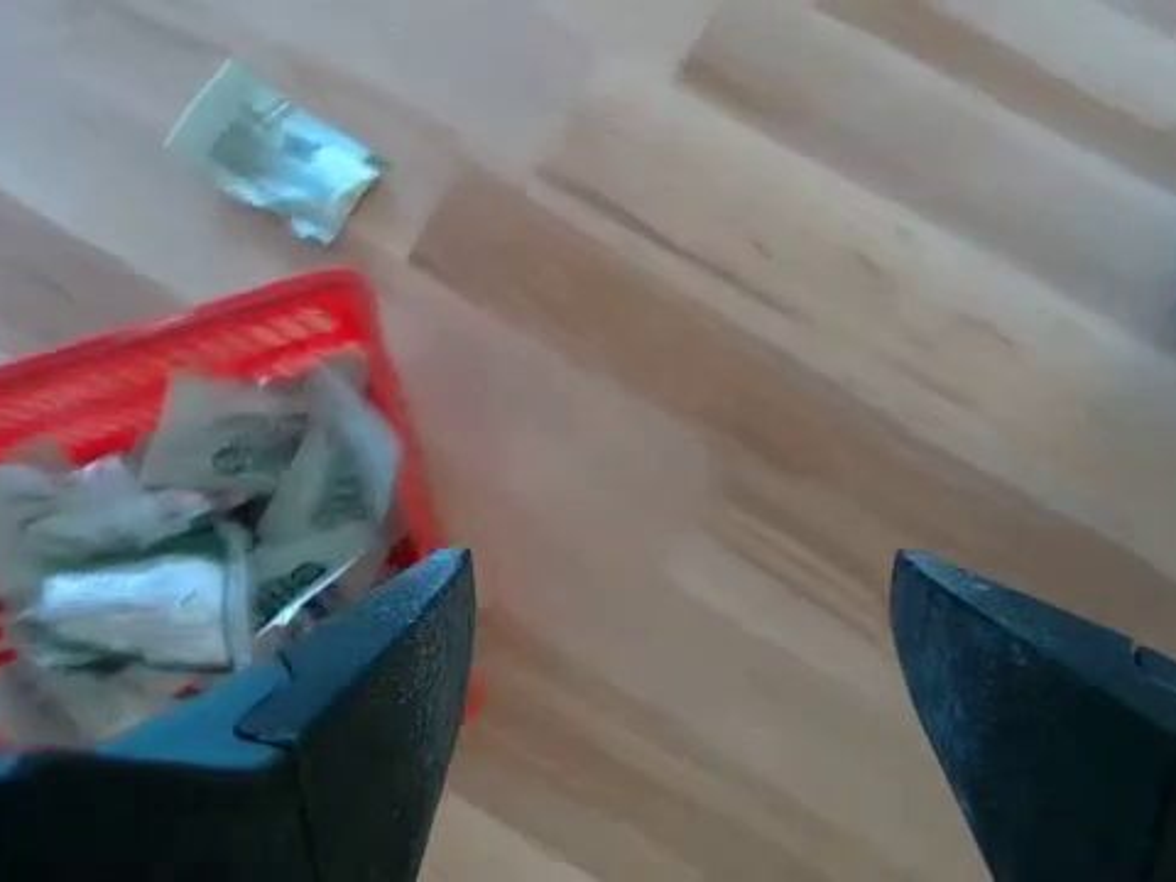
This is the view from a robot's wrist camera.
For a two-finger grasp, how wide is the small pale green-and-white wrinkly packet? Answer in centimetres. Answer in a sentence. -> For the small pale green-and-white wrinkly packet, the width is 3.5 cm.
